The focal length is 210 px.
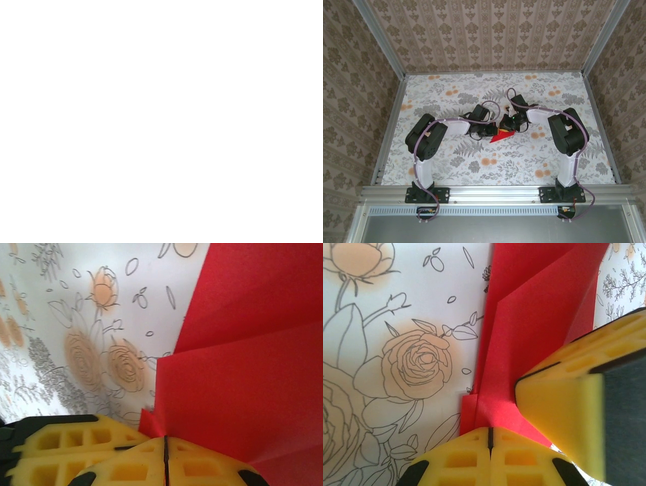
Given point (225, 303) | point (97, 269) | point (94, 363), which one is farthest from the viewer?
point (94, 363)

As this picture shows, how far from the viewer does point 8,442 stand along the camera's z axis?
9.7 cm

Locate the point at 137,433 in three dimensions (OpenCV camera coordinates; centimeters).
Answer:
(-1.3, 3.7, 11.5)

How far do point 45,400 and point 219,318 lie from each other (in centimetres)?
20.1

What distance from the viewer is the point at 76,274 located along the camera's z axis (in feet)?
0.36

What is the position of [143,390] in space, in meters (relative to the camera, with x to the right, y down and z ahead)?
(-0.009, 0.013, 0.108)

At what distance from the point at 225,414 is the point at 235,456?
0.02m

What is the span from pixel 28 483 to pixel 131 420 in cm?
5.6

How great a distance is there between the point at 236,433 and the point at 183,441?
0.067 feet

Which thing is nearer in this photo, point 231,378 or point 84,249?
point 231,378

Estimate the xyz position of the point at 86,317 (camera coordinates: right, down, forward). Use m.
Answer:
(-0.040, -0.026, 0.116)

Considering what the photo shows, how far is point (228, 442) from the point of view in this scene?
0.08 m

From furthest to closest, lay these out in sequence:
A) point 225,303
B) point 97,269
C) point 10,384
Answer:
point 10,384, point 97,269, point 225,303

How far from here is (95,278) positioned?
0.330 feet

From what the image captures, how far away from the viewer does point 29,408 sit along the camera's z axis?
0.26m

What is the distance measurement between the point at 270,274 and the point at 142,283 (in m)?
0.05

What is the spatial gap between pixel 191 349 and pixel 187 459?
0.126 feet

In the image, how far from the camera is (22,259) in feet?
0.46

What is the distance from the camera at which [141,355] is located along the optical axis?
0.10m

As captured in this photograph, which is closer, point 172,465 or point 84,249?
point 172,465

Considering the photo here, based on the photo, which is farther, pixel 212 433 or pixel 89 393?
pixel 89 393

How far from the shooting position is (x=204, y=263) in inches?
2.61

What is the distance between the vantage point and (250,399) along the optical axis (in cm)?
6.9
